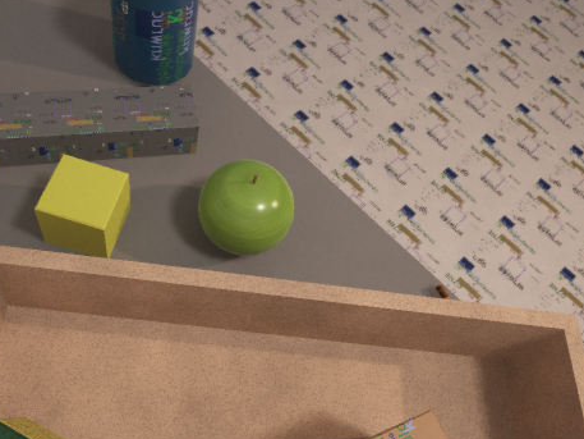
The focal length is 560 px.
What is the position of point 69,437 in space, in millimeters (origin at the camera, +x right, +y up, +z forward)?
(-145, -142, 343)

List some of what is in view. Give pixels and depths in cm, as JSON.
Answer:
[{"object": "can", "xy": [153, 3], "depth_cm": 43.3}, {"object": "box", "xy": [65, 126], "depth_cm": 42.4}]

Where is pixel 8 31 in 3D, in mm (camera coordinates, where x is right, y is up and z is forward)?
(-265, 175, 506)

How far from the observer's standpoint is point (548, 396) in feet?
1.288

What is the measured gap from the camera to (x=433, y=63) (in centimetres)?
166.2

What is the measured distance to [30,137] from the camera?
0.413 m

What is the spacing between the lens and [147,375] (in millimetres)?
375

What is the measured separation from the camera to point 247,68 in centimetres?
149.0

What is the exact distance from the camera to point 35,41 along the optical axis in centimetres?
50.7

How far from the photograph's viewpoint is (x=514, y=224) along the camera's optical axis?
1426 mm

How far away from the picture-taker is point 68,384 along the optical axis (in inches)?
14.14
